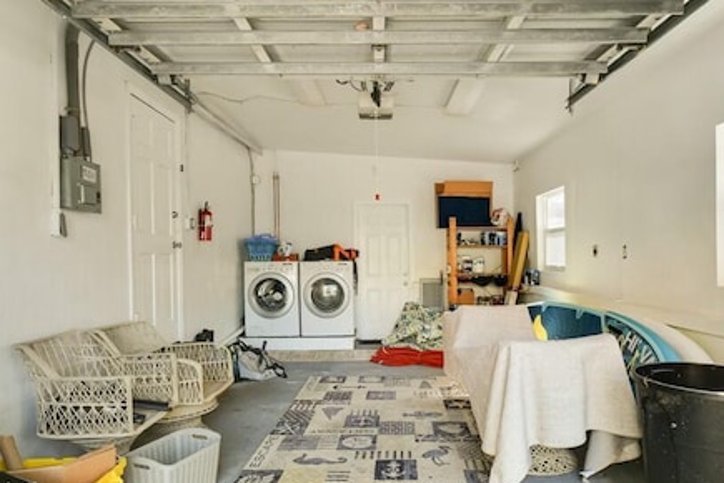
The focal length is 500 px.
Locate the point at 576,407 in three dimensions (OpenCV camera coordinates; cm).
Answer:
(95, 73, 212)

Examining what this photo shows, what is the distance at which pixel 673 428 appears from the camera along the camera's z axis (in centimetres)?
169

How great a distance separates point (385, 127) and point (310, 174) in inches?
64.9

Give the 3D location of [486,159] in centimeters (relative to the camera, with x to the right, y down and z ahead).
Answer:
(158, -102, 631)

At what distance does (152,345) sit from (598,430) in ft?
8.53

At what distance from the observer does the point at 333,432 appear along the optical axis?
305cm

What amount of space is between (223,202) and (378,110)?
6.23ft

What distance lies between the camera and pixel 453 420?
3.24 meters

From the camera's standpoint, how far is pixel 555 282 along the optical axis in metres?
4.94

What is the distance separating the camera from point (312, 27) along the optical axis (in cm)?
286

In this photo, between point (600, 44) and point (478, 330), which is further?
point (478, 330)

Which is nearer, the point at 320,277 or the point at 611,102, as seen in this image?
the point at 611,102

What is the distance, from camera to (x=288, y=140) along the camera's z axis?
5.91m

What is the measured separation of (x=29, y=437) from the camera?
7.56ft

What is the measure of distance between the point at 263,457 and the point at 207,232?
2404 mm

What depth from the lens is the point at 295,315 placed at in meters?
5.59

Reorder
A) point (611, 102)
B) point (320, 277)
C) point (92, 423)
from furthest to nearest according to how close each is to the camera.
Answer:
point (320, 277), point (611, 102), point (92, 423)

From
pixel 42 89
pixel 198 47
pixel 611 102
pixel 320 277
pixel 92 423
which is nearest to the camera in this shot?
pixel 92 423

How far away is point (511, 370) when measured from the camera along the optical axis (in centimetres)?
209

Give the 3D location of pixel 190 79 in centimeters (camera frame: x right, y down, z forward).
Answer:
(-134, -126, 401)

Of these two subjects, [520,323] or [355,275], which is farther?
[355,275]

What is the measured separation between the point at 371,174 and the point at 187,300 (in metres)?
3.11

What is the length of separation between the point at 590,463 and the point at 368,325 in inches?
164
